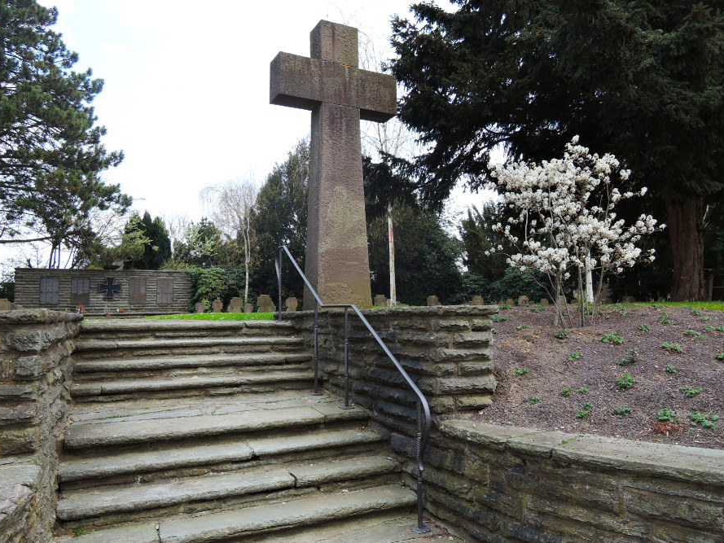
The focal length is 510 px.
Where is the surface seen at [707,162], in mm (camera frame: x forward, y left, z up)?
(7206, -4960, 1568)

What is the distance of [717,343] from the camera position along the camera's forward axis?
13.1ft

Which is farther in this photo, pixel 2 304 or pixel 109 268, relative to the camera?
pixel 109 268

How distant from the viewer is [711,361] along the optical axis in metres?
3.66

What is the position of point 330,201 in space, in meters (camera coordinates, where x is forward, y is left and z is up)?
(5.81, 0.36, 0.80)

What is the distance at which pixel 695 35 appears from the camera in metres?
6.05

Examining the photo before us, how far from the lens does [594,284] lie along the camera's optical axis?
624 inches

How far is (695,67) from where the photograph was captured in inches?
257

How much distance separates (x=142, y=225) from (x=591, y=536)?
23574 millimetres

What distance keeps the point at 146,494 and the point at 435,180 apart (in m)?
8.61

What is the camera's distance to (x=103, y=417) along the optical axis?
3.78 meters

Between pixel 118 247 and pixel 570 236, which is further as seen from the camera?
pixel 118 247

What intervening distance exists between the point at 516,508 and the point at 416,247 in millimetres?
21084

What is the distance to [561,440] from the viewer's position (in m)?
2.75

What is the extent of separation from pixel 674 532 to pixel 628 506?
0.65 ft

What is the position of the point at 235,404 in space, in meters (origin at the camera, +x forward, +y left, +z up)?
(4.32, 1.07, -1.12)

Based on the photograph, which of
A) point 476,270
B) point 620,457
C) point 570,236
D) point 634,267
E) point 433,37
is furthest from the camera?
point 476,270

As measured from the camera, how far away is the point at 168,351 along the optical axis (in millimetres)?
4919

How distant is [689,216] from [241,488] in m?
9.19

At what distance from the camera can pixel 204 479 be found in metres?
3.26

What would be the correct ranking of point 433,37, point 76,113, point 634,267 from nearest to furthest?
point 433,37
point 634,267
point 76,113

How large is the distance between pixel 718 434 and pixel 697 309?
10.8ft

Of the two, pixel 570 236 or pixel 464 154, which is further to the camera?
pixel 464 154
